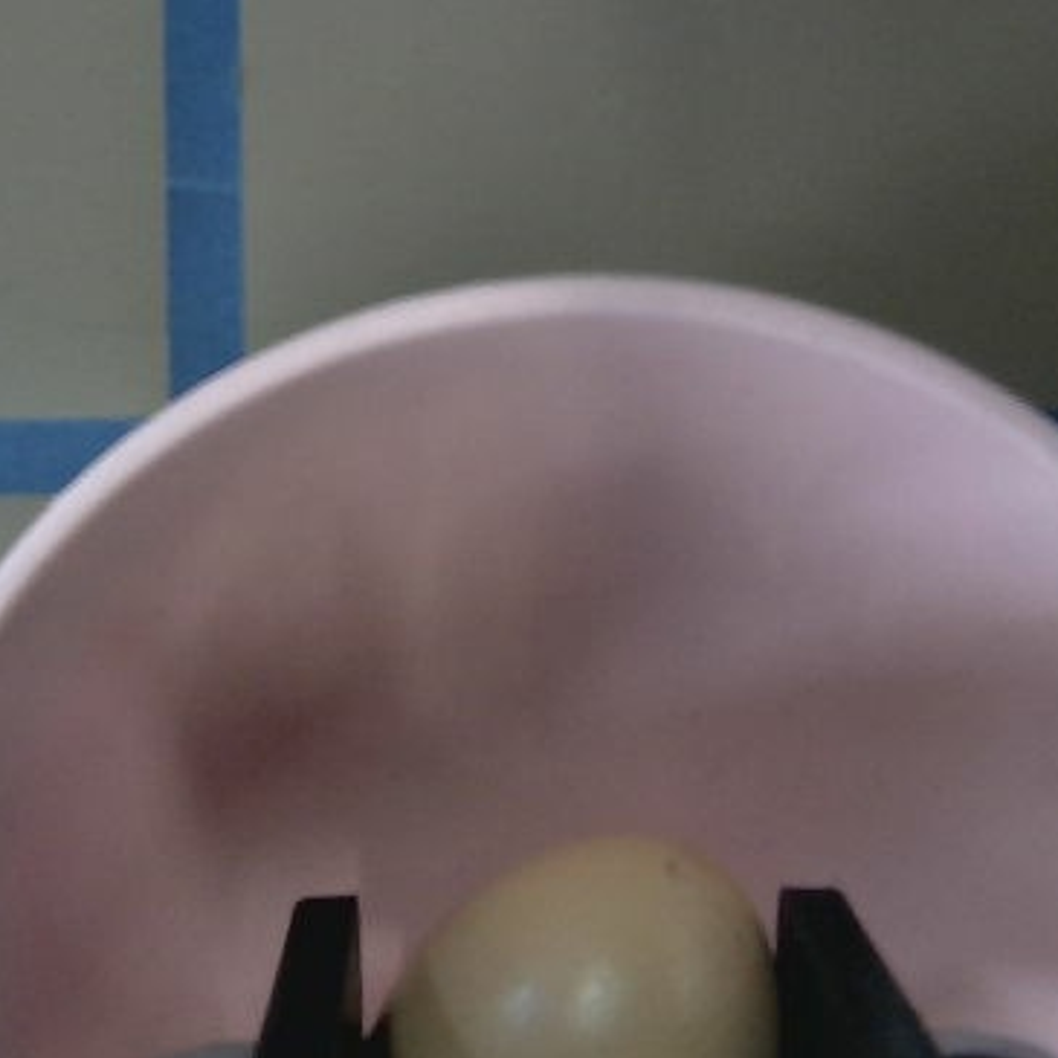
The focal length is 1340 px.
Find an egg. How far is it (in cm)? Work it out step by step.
Location: (578, 1021)
Edges: (386, 1008), (775, 1008)
Size in pixels = 775 - 386 = 389 px
Actual size: about 4.1 cm
Distance from the camera = focal length * actual size / size in pixels = 1340 * 4.1 / 389 = 14.1 cm
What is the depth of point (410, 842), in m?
0.176
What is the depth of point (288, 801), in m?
0.172
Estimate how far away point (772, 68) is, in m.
0.173
